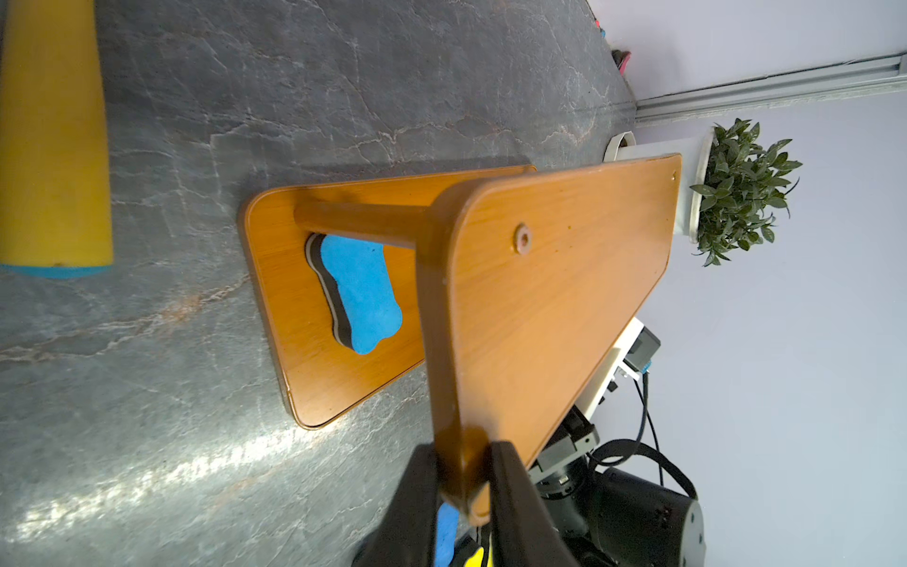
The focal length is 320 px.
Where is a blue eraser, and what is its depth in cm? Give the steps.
Position in the image: (347, 262)
Opposite edges: (327, 298), (388, 276)
Apparent span = sqrt((388 - 327)**2 + (298 - 276)**2) = 65 px
Physical span ~ 3.6 cm
Distance = focal length * physical span / apparent span = 320 * 3.6 / 65 = 17.7 cm
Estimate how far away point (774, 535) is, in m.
0.576
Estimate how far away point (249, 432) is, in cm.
17.6
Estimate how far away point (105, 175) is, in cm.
11.3
